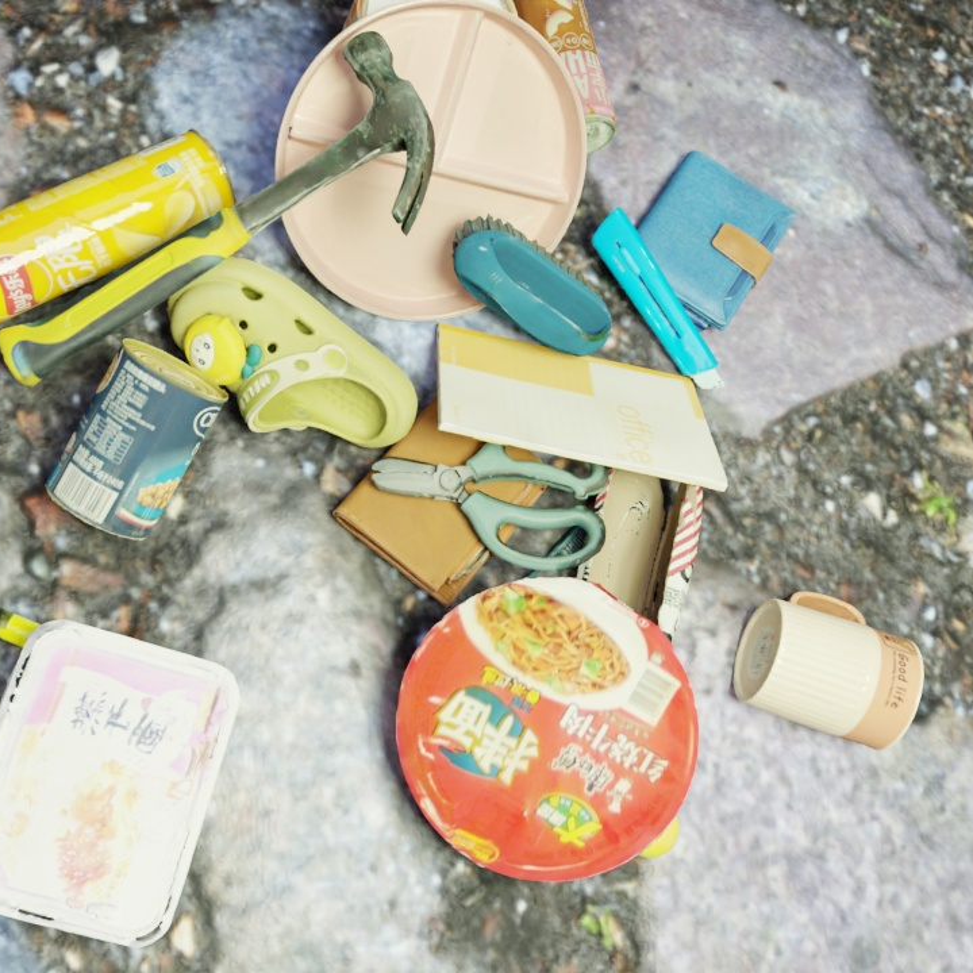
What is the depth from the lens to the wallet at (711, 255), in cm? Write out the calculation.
Opposite edges: (780, 201), (696, 325)
Real span across the view ≈ 12.0 cm
Apparent span = √((780 - 696)² + (325 - 201)²) = 150 px
Focal length ≈ 1240 px
Depth = focal length · real span / apparent span = 1240 · 12.0 / 150 = 99.2 cm
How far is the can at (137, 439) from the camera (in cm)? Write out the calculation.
Opposite edges: (182, 360), (91, 526)
Real span across the view ≈ 12.2 cm
Apparent span = √((182 - 91)² + (526 - 360)²) = 189 px
Depth = focal length · real span / apparent span = 1240 · 12.2 / 189 = 80.0 cm
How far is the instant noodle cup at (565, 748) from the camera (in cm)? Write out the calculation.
Opposite edges: (546, 577), (546, 882)
Real span across the view ≈ 19.9 cm
Apparent span = 882 - 577 = 305 px
Depth = focal length · real span / apparent span = 1240 · 19.9 / 305 = 80.9 cm
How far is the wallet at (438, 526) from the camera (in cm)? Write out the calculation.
Opposite edges: (482, 442), (386, 562)
Real span across the view ≈ 10.9 cm
Apparent span = √((482 - 386)² + (562 - 442)²) = 154 px
Depth = focal length · real span / apparent span = 1240 · 10.9 / 154 = 87.8 cm
